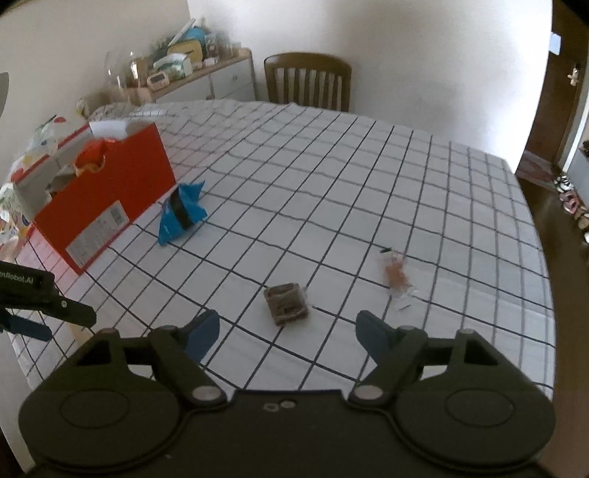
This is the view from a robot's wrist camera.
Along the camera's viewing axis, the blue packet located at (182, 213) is 29 centimeters out.
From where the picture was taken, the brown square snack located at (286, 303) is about 21 centimeters away.
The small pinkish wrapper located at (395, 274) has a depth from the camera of 24 centimeters.
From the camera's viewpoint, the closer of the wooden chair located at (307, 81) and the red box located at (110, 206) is the red box.
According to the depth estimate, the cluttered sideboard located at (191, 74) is 87 centimeters from the camera.
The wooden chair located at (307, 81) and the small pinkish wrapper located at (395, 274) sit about 110 centimeters from each other.
